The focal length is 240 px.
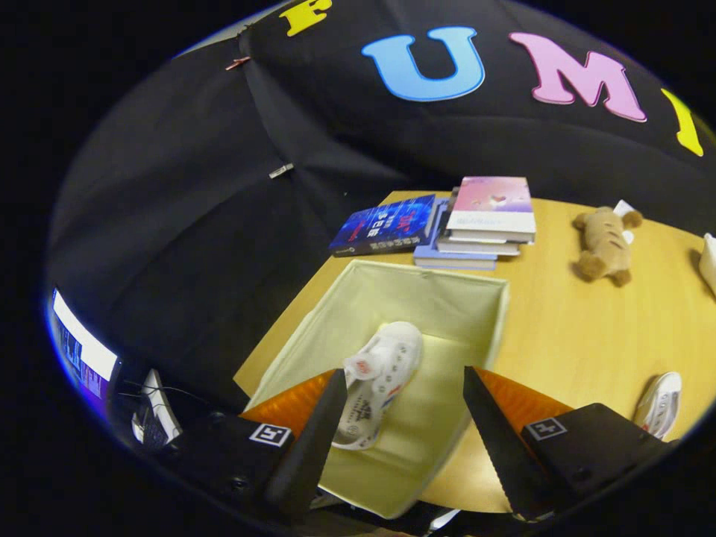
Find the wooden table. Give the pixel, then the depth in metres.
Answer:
(592,328), 0.233 metres

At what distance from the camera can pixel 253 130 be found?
29.43 inches

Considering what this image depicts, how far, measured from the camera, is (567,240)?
36.8 centimetres

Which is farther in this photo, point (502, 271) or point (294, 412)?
point (502, 271)

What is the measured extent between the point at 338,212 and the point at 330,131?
380 mm

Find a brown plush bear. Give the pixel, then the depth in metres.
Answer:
(603,245), 0.260 metres

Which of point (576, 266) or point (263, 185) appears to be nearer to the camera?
point (576, 266)

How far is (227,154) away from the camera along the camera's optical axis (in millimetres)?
724

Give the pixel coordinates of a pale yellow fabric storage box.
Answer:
(472, 286)

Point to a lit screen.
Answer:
(82, 351)

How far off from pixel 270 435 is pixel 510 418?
0.322 ft

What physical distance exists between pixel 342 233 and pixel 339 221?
418 millimetres

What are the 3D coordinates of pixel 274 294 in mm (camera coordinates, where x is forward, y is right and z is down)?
(898, -322, 111)

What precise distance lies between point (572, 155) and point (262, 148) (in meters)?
1.02

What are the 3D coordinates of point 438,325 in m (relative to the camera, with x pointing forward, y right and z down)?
(0.306, 0.106, 0.088)

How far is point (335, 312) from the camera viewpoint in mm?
285

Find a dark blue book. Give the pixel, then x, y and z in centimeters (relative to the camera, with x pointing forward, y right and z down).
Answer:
(385, 225), at (53.7, 5.9, -11.0)

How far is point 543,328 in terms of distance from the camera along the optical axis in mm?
283

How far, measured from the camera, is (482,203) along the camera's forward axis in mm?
412

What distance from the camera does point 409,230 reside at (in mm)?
475

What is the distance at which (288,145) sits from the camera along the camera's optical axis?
805 millimetres

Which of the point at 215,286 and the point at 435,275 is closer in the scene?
the point at 435,275
